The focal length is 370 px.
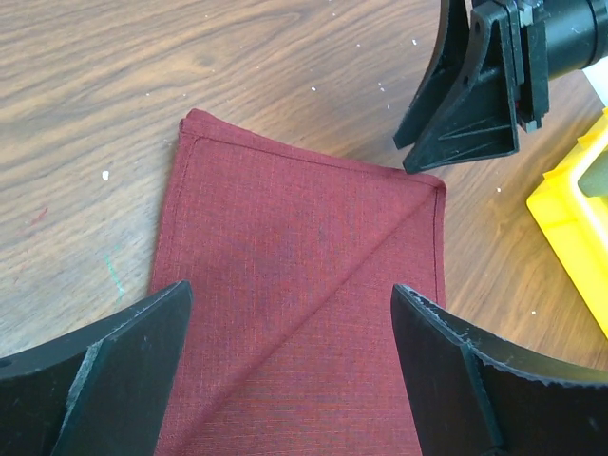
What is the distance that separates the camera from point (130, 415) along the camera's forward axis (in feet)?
0.320

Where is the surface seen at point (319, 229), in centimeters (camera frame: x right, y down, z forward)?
(0.8, -0.1, 29.4)

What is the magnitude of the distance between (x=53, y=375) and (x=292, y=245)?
0.218 meters

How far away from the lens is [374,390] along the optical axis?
0.286 meters

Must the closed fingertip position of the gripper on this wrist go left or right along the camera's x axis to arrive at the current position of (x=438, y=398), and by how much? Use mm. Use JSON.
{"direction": "right", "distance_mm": 41}

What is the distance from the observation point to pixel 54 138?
231 millimetres

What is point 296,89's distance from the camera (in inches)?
12.89

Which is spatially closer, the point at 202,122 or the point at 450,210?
the point at 202,122

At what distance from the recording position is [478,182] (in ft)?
1.347

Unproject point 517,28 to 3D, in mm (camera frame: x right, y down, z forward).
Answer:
(120, -118, 212)

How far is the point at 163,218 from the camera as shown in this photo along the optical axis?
242 mm

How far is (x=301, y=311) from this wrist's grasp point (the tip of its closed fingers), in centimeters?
12.7

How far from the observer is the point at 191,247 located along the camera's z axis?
24.8 centimetres

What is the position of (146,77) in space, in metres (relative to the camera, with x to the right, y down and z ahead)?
(-0.119, -0.112, 0.268)

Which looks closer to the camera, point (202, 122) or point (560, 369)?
point (560, 369)

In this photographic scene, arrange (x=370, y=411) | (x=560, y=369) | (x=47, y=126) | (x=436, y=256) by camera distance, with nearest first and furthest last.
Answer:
(x=560, y=369), (x=47, y=126), (x=370, y=411), (x=436, y=256)

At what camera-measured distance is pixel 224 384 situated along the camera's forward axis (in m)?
0.235

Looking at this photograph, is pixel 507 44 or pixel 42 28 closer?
pixel 507 44

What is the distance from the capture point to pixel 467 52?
23.5 centimetres

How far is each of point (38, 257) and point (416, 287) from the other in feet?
0.922

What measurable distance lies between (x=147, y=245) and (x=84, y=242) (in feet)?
0.119

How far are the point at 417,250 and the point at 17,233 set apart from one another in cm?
29.6

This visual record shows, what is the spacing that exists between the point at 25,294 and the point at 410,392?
211mm

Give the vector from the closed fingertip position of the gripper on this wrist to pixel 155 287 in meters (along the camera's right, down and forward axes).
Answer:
(-0.088, 0.011, 0.081)

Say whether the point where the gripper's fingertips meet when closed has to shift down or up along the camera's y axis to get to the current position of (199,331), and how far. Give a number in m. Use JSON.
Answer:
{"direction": "down", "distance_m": 0.040}

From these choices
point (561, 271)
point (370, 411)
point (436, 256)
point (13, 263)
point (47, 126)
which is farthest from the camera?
point (561, 271)

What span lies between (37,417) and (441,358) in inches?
3.39
